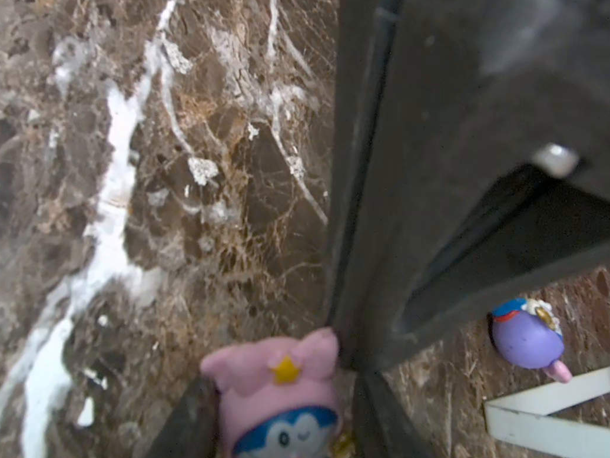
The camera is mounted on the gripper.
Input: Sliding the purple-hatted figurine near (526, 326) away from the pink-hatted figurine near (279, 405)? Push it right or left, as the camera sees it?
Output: Right.
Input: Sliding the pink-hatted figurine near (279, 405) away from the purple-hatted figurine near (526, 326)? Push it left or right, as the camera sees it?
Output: Left.
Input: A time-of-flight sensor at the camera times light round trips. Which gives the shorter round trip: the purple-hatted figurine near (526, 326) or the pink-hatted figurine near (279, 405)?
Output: The pink-hatted figurine.
